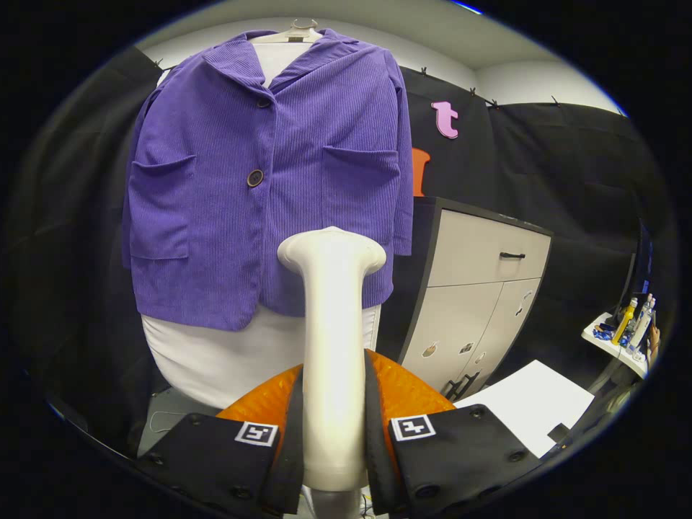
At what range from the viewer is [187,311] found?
236 mm

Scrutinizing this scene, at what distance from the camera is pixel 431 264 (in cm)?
37.4

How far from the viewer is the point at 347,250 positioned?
0.539 ft

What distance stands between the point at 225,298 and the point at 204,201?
0.131 meters

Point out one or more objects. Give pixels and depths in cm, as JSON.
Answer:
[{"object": "white steamer", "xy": [331, 324], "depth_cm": 12.2}]

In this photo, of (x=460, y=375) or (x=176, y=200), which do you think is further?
(x=460, y=375)

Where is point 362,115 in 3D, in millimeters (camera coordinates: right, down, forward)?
(26, -232, 272)

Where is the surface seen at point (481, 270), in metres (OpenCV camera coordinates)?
(0.277, 0.023, 0.428)

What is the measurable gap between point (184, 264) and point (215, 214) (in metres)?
0.078

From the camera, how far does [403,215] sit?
0.347 m

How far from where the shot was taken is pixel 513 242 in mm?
443

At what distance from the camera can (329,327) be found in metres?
0.121

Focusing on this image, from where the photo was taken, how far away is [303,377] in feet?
0.339

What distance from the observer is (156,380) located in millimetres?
689

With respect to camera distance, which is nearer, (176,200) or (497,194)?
(176,200)

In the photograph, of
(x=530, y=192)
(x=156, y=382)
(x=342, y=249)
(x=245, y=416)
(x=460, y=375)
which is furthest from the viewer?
(x=530, y=192)

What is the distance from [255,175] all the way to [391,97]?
25.5 cm

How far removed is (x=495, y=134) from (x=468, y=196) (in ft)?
2.011
